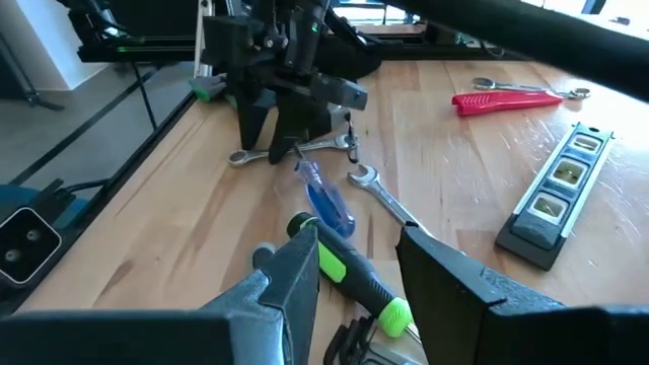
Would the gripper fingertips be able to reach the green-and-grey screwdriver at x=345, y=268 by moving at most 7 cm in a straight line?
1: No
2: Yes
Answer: 1
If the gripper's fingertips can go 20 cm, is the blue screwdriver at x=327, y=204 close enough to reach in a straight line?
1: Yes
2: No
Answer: 1
